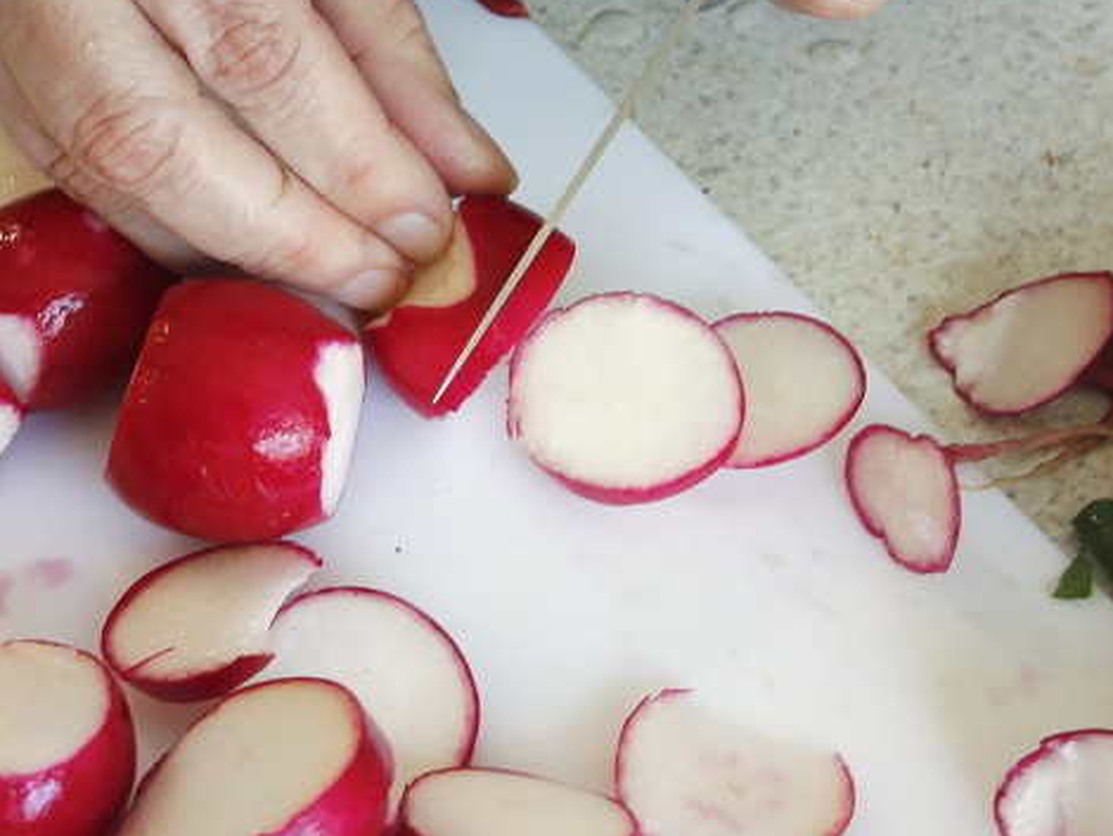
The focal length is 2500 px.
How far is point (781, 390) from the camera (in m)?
0.395
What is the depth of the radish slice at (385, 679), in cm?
36.5
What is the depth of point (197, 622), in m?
0.368
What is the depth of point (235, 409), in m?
0.369
